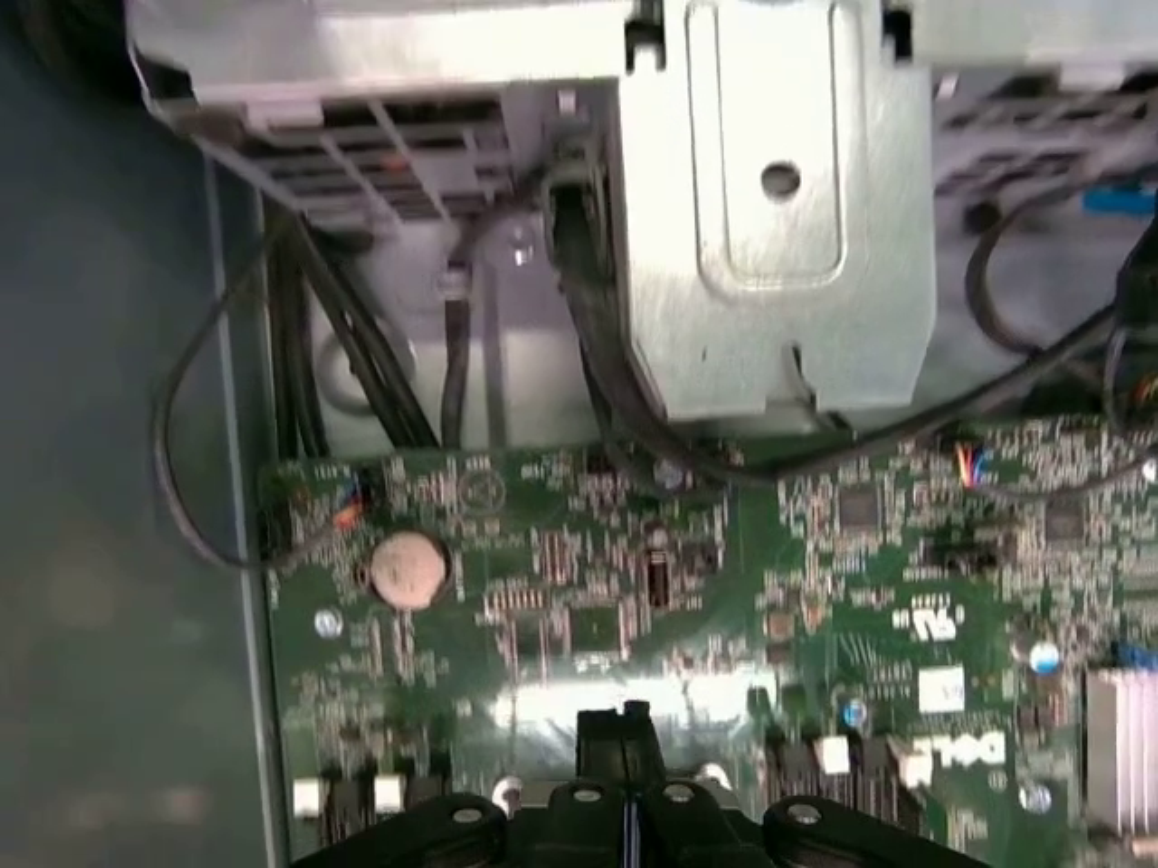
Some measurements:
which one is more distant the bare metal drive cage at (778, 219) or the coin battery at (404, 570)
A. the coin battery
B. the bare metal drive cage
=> A
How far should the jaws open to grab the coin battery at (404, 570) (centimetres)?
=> 2.0cm
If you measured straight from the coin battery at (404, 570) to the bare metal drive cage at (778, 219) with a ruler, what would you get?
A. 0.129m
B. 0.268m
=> A
